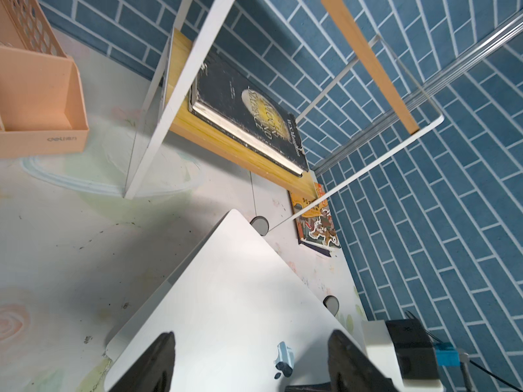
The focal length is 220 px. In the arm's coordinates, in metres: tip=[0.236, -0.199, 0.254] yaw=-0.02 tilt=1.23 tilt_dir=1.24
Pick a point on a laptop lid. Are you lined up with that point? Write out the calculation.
Laptop lid: pixel (232, 287)
Spot straight below the gripper: (104, 363)
Gap right in the image ≈ 0.075 m
Gap up in the image ≈ 0.063 m
Image right, in the arm's axes = (cos(yaw), sin(yaw)) = (cos(-0.02), sin(-0.02)) = (1.000, -0.020)
Image up, in the arm's axes = (-sin(yaw), cos(yaw)) = (0.020, 1.000)
Move = gap right * image right + gap up * image up = 0.075 * (1.000, -0.020) + 0.063 * (0.020, 1.000) = (0.076, 0.061) m
New position = tip + move = (0.236, -0.199) + (0.076, 0.061) = (0.312, -0.138) m
Length of the move = sqrt(0.076^2 + 0.061^2) = 0.097 m
Lined up (within 0.02 m)? 0.097 >= 0.02, so no
